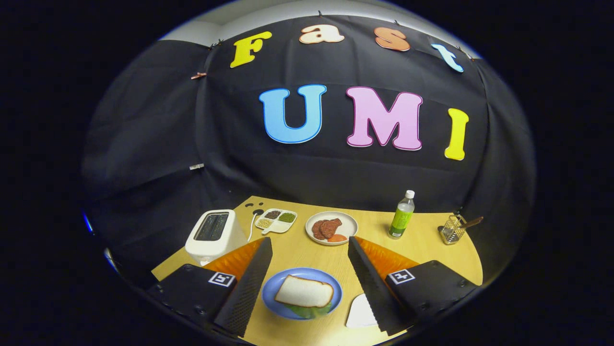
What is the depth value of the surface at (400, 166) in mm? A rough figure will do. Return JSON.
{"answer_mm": 640}
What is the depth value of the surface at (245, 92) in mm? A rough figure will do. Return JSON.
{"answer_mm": 671}
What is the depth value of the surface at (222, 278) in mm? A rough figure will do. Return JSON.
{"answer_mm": 64}
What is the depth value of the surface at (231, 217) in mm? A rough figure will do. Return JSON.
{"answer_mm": 412}
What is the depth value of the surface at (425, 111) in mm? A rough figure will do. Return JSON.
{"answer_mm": 500}
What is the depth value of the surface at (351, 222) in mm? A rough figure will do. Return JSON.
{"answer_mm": 609}
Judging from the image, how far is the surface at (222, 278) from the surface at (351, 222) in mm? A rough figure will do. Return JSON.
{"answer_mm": 602}
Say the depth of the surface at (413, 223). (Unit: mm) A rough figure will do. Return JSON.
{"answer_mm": 559}
